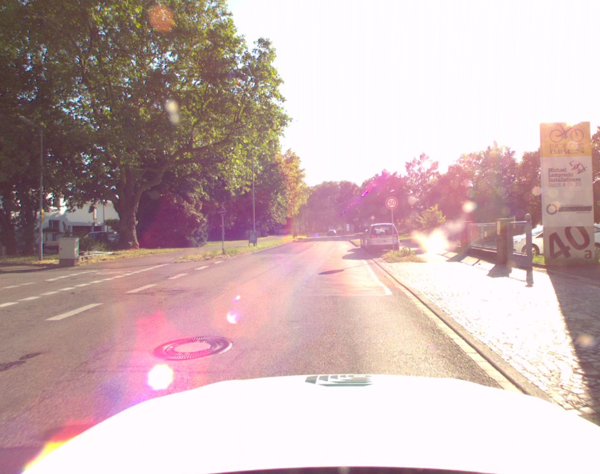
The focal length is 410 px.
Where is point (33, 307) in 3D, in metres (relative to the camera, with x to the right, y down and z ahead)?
(-5.39, 1.40, 8.84)

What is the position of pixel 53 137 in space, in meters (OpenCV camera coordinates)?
(-12.66, -5.11, 22.00)

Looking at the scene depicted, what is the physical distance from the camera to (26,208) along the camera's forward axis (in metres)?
25.3

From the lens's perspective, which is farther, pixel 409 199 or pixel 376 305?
pixel 409 199

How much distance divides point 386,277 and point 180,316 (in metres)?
6.57

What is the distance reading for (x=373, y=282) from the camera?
1058 centimetres

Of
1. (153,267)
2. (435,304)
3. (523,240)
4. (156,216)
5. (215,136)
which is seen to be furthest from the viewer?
(156,216)

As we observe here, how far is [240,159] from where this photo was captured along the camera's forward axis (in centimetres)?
3121

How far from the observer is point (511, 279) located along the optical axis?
9821 mm

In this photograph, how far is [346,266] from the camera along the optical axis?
1545 cm

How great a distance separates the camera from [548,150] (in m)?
13.8

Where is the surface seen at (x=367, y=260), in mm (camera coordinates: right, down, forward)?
(3170, 1035, 18543)

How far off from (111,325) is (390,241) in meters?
17.9

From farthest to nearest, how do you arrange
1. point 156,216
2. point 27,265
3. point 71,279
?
1. point 156,216
2. point 27,265
3. point 71,279

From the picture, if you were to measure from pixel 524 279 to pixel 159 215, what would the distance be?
3315cm

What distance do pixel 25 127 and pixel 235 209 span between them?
30.4 meters

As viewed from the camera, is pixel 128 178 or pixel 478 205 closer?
pixel 128 178

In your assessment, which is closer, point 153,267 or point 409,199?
point 153,267

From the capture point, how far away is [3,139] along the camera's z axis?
2034 cm

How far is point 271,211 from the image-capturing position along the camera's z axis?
68480mm

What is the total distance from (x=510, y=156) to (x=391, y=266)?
3966 centimetres

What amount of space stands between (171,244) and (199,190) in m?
5.30

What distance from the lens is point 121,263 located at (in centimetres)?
2060
